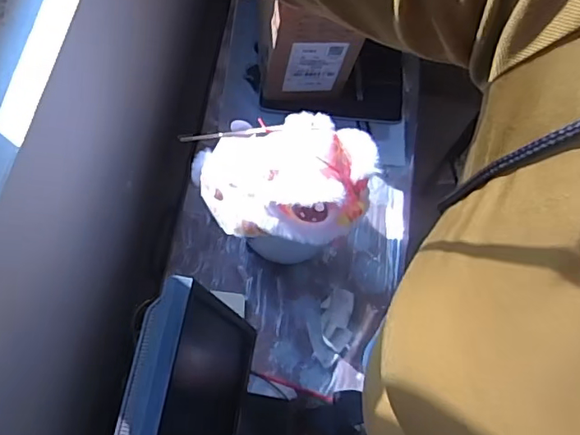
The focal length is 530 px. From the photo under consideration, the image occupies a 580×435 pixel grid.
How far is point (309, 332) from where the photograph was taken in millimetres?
962

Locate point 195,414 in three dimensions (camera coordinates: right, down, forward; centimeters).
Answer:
(-15.1, 30.9, 82.4)

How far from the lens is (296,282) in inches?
39.00

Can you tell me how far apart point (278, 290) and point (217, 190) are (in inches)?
11.53

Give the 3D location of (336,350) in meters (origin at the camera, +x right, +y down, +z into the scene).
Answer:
(0.078, 0.233, 0.944)

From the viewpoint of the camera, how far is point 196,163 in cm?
79.9

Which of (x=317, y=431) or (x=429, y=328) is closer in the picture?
(x=429, y=328)

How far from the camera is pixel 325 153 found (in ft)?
2.13

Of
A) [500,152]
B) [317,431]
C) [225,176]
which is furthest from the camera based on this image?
[317,431]

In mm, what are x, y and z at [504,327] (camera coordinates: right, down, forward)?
(87, 45, 229)

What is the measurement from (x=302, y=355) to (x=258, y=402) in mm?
122

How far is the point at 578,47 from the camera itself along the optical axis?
0.18 m

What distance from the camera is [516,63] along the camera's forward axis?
20.2 centimetres

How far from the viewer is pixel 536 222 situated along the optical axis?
8.26 inches

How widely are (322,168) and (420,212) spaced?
97.9 cm

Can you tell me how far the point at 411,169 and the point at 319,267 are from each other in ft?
0.94

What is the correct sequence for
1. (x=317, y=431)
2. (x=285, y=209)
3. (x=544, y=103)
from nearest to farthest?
(x=544, y=103)
(x=285, y=209)
(x=317, y=431)

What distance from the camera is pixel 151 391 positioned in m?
0.51

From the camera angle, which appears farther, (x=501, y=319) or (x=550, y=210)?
(x=501, y=319)

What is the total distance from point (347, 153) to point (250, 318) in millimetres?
427

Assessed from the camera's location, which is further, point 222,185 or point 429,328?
point 222,185

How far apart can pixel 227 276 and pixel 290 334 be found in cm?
15.6

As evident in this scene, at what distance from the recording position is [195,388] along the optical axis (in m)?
0.84
